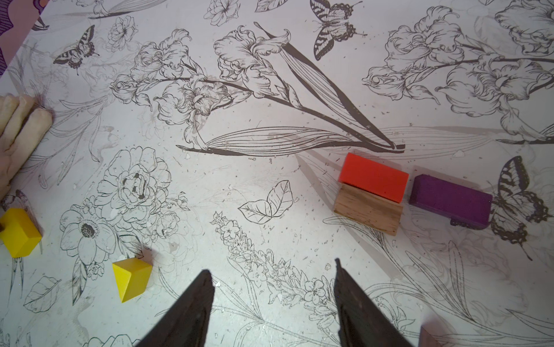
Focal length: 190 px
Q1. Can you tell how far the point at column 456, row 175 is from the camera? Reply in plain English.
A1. The depth at the point at column 456, row 175 is 0.199 m.

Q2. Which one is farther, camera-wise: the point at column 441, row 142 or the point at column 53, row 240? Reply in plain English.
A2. Of the point at column 441, row 142 and the point at column 53, row 240, the more distant from the viewpoint is the point at column 53, row 240.

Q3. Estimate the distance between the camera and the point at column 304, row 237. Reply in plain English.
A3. The distance between the lens and the point at column 304, row 237 is 0.212 m.

